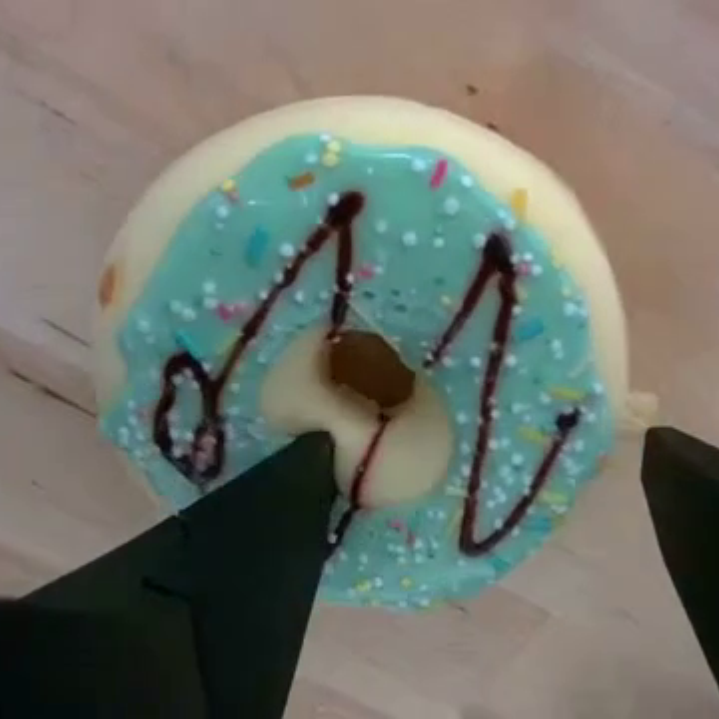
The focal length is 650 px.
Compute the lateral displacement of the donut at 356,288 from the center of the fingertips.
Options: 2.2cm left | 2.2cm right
2.2cm left
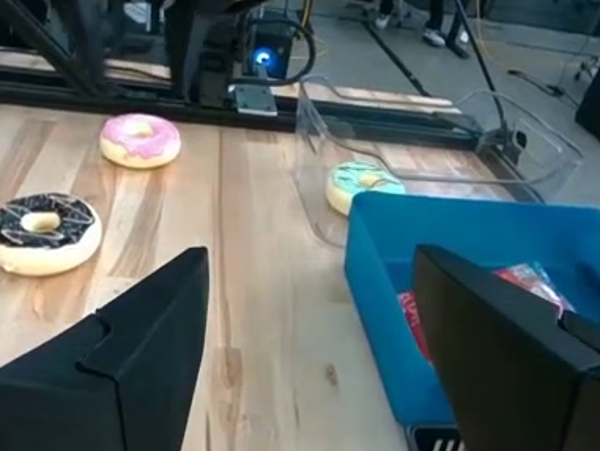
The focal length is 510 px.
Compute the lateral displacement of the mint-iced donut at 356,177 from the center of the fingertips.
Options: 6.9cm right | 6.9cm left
6.9cm right
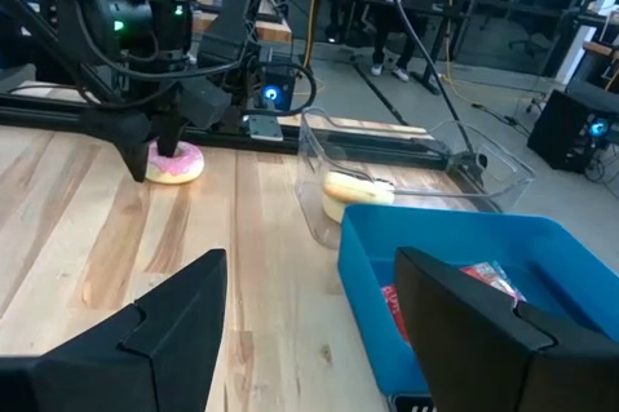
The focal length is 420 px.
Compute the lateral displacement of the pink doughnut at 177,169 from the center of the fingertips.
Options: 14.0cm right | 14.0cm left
14.0cm left
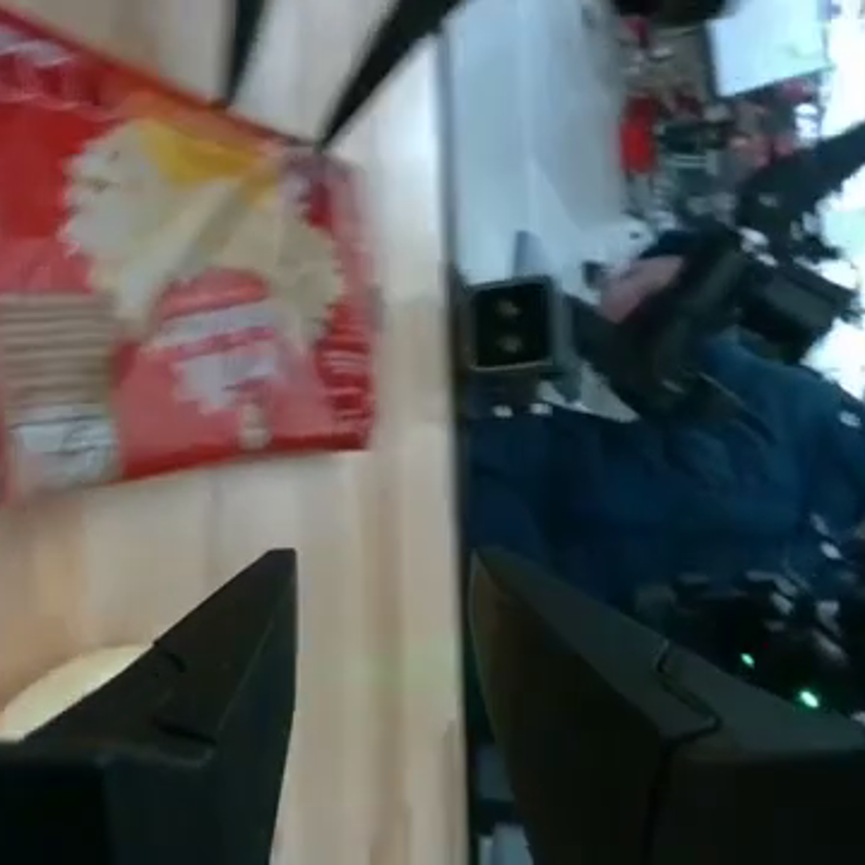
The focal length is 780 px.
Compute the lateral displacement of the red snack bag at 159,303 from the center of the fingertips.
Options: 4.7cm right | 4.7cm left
4.7cm left
